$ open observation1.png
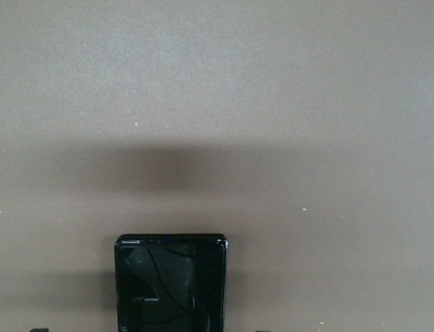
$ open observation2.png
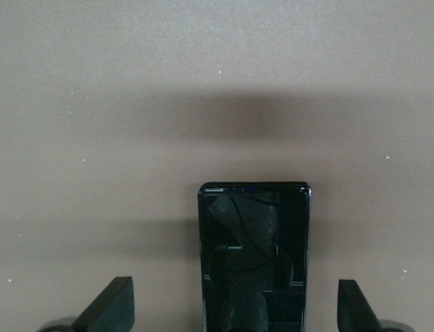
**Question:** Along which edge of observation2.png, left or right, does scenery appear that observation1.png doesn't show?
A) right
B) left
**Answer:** B

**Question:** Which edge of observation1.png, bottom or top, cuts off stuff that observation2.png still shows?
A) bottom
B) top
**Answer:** A

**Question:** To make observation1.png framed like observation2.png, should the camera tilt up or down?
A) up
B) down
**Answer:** B

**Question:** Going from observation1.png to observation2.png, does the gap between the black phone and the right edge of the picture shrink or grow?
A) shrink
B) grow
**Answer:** A

